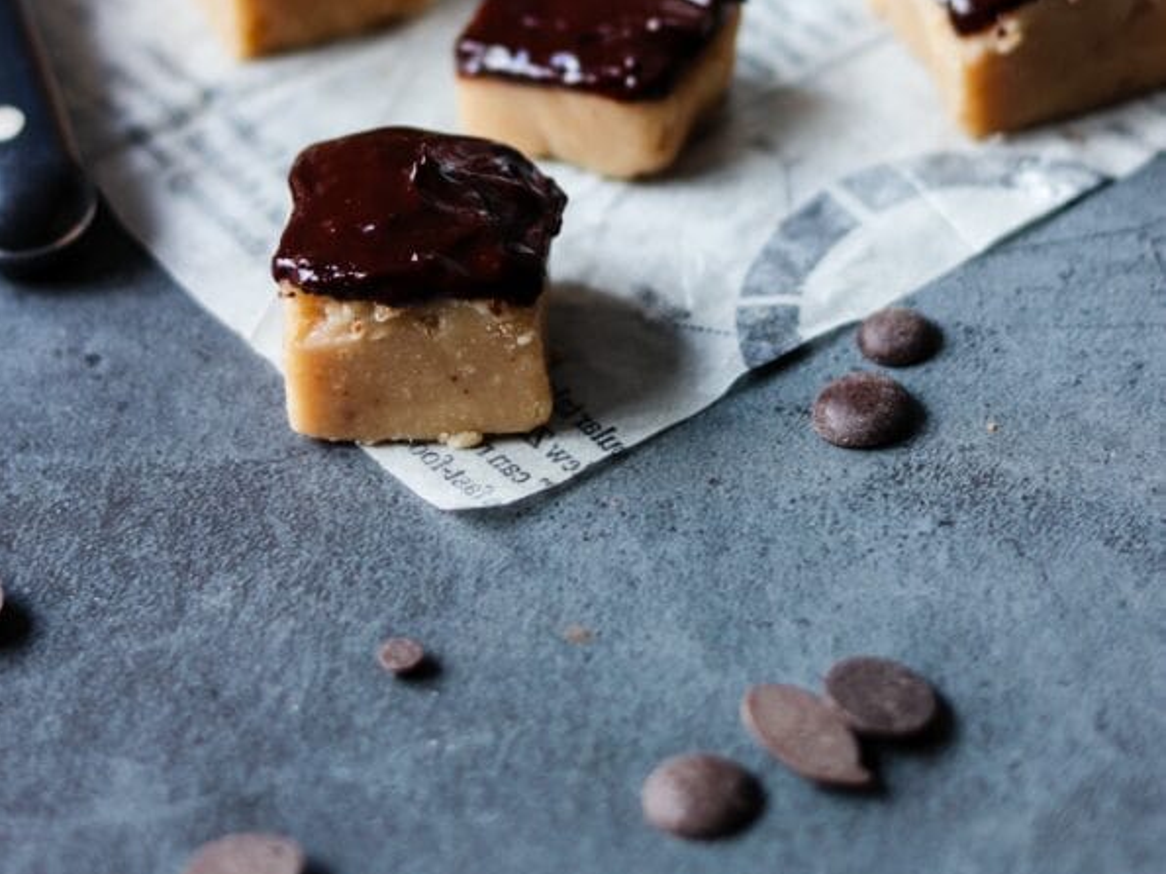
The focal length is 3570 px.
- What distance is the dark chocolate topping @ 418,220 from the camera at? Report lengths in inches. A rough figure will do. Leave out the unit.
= 18
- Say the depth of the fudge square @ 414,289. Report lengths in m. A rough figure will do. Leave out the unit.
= 0.45
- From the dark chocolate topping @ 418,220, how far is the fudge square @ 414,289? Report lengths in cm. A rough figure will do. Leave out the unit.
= 1
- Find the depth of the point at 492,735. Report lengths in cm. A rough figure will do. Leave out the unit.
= 43
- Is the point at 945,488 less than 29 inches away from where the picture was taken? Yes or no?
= yes
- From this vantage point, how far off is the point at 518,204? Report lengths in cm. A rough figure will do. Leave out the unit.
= 46
